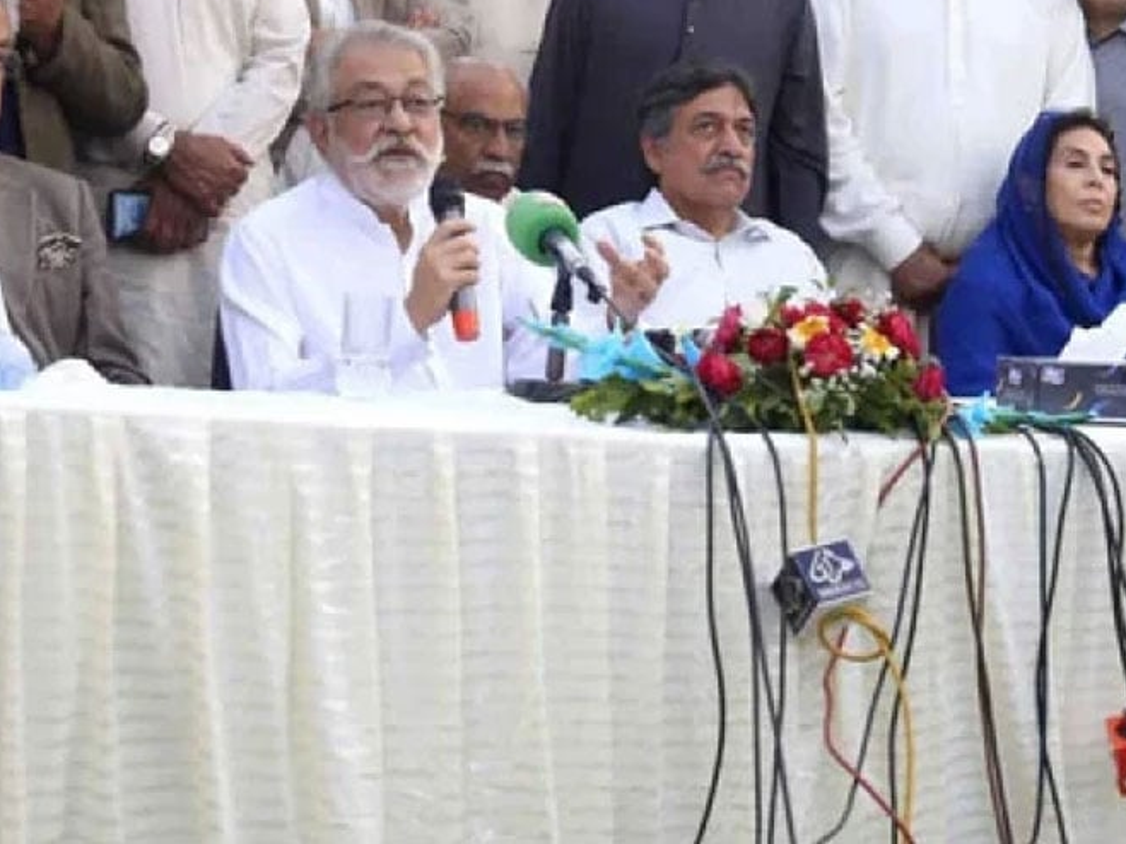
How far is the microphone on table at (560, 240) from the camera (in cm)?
436.7
